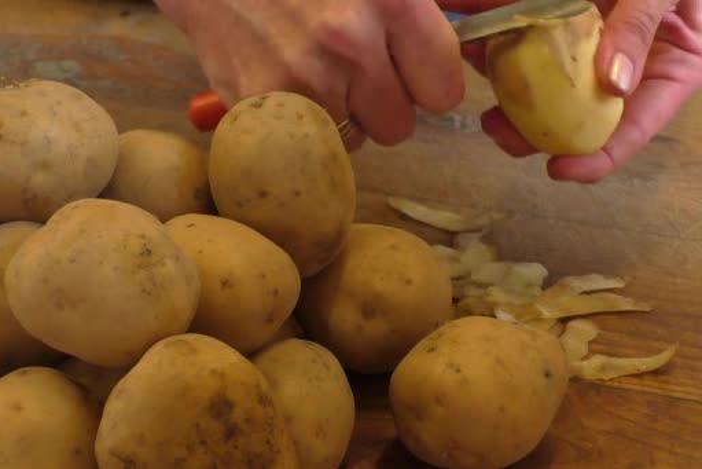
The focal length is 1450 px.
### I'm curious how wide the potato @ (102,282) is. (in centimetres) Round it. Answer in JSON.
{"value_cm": 7}

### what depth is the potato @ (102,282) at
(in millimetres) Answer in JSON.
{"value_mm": 593}

